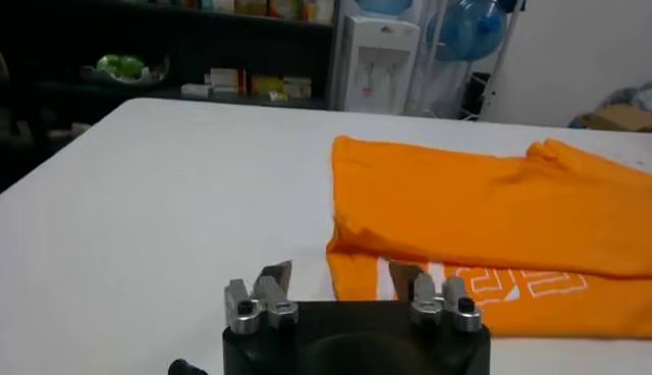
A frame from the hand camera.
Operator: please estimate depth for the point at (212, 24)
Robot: 166.9 centimetres
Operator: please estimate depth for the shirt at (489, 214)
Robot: 36.8 centimetres
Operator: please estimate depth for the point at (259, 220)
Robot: 32.1 centimetres
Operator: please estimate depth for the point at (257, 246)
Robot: 29.1 centimetres
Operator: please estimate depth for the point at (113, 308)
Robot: 22.4 centimetres
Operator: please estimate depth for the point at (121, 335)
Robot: 20.9 centimetres
